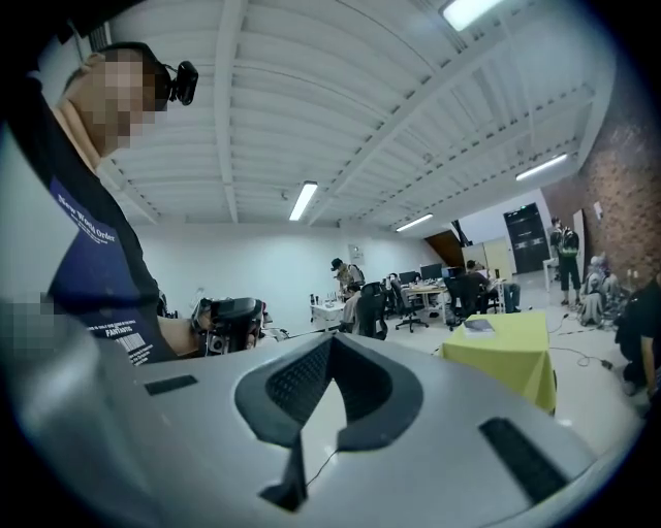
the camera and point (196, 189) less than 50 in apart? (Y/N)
N.

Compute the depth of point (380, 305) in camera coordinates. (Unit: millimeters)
2034 mm.

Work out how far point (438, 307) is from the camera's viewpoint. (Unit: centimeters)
381.4 cm.

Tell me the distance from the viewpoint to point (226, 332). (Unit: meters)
0.240 m.

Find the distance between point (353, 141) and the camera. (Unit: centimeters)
173.9 cm.

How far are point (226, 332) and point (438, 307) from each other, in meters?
4.930 m.

